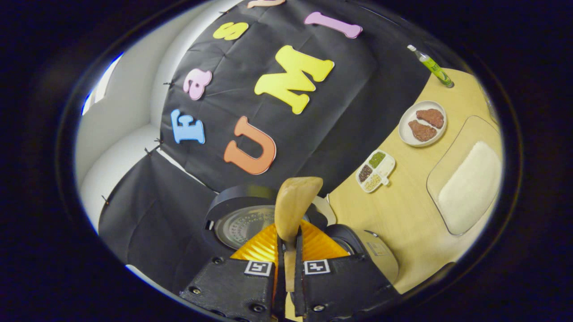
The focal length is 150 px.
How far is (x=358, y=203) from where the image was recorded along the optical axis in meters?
0.473

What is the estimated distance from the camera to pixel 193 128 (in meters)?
0.764

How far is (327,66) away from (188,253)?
1437mm

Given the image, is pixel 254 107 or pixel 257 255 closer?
pixel 257 255

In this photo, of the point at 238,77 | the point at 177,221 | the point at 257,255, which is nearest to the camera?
the point at 257,255

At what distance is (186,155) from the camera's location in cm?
86.1

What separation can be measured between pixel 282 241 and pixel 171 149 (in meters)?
1.195

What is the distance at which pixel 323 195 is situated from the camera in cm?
78.7

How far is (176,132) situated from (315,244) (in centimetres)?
112.0

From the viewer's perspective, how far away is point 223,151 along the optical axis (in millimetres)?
795

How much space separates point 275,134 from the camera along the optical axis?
2.290ft

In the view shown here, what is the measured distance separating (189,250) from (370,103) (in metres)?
1.400

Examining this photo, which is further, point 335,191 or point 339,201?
point 335,191

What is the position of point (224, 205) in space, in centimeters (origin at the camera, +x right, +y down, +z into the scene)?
(-7.9, 6.1, 17.0)

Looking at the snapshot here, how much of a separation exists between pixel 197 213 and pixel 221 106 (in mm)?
760

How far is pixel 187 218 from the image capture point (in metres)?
0.721

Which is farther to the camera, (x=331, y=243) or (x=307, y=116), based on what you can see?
(x=307, y=116)

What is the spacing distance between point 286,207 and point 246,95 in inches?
28.31

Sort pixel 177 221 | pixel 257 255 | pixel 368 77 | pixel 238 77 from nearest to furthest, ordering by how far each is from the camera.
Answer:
1. pixel 257 255
2. pixel 368 77
3. pixel 238 77
4. pixel 177 221

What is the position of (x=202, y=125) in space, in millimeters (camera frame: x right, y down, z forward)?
(-507, -266, 747)

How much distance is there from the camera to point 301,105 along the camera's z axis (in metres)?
0.616

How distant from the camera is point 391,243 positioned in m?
0.231

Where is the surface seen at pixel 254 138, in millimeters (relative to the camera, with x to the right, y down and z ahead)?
(-161, -152, 726)
